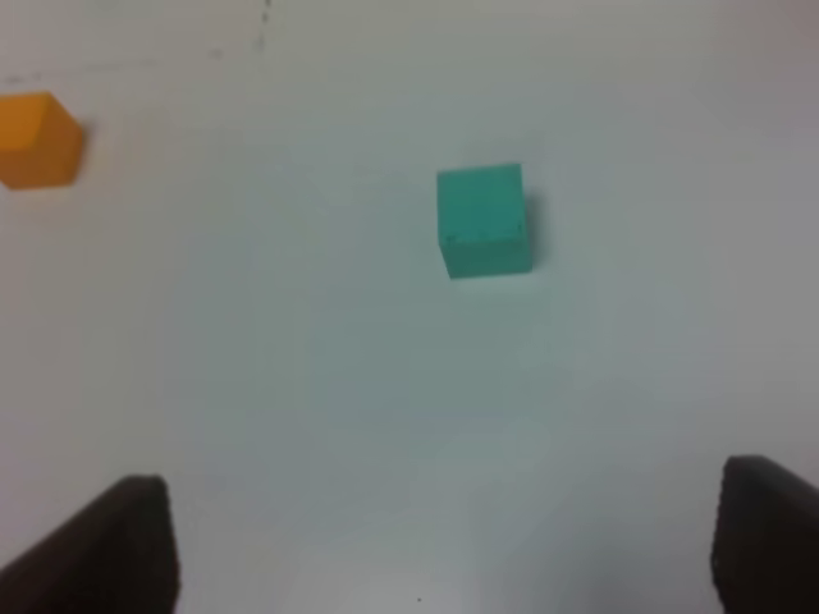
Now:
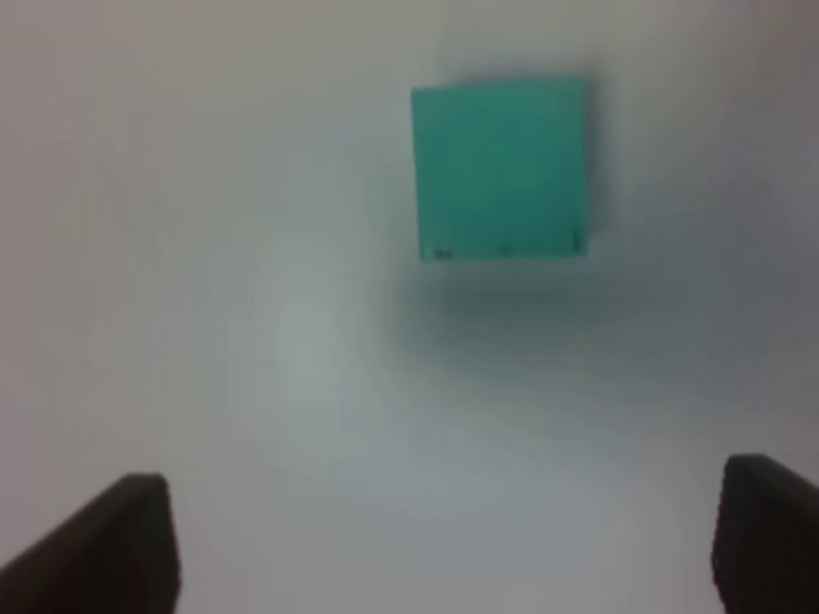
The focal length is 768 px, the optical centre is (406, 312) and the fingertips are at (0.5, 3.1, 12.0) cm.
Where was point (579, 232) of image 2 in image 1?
[523, 224]
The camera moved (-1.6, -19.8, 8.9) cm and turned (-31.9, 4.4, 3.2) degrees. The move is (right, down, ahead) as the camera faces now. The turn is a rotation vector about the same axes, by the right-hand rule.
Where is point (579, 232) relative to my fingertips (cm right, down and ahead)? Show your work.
Match in image 1: (523, 224)
Lens distortion: small
With the camera's turn undone = (523, 224) rotated by (31.9, -4.4, -3.2) degrees = (464, -301)
Disparity in y = -301 - 232 = -533 px
Pixels from centre = -301 - 312 = -613 px
Depth = (focal length × move down - pixels from centre × move ahead) / disparity = (768 × (-19.8) - (-613) × 8.9) / (-533) = (-15206.4 - (-5455.7)) / (-533) = -9750.7 / (-533) = 18.3 cm
Right of the camera = (x - centre x) × depth / focal length = (579 - 406) × 18.3 / 768 = 4.1 cm
Down from the camera = (y - centre y) × depth / focal length = (232 - 312) × 18.3 / 768 = -1.9 cm
Offset = (right, down, depth) - fingertips = (4.1, -1.9, 18.3) - (0.5, 3.1, 12.0) = (3.6, -5.0, 6.3) cm
Would closing now pinch that exact spot? no
